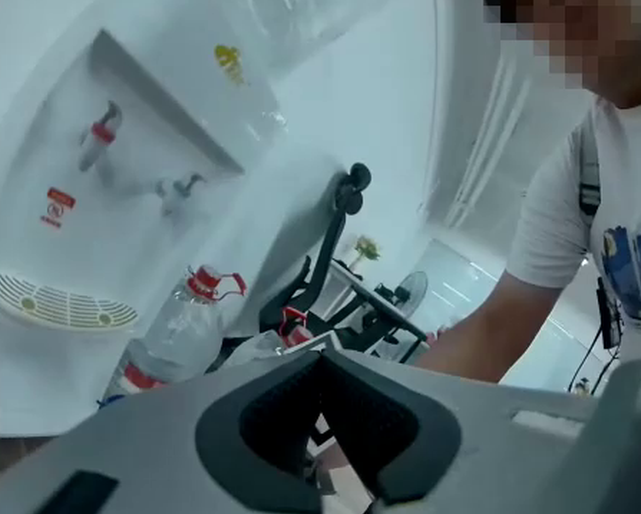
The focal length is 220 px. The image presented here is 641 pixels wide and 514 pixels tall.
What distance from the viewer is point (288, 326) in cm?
65.7

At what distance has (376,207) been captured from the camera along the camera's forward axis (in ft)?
5.580

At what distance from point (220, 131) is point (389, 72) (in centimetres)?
112.2

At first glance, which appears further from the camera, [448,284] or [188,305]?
[448,284]

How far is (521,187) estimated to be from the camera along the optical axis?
8.052 feet

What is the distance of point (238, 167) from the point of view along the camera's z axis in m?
0.294

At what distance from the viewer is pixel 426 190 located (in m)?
2.822

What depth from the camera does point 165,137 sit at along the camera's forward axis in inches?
8.17

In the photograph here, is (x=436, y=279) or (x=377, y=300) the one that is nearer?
(x=377, y=300)

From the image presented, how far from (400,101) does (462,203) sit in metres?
2.999

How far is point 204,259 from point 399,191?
1.827m

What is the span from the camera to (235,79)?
20.6 centimetres

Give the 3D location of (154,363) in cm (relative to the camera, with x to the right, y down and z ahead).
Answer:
(-38.4, 25.5, 41.1)

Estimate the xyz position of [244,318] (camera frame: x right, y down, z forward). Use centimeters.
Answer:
(-39.0, 31.8, 107.6)

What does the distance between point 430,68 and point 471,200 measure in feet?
8.909

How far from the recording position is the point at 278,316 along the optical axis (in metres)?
0.810

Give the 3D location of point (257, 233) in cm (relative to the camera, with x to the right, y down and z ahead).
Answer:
(-25.2, -9.3, 84.3)

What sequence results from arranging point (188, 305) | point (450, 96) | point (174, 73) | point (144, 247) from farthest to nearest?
point (450, 96)
point (188, 305)
point (144, 247)
point (174, 73)

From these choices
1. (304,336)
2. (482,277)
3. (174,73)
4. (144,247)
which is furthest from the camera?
(482,277)

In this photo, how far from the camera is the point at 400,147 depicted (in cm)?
146.8

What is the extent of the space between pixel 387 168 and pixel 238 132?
57.41 inches

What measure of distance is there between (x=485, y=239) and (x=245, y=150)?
15.484ft

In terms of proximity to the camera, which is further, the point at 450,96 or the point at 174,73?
the point at 450,96
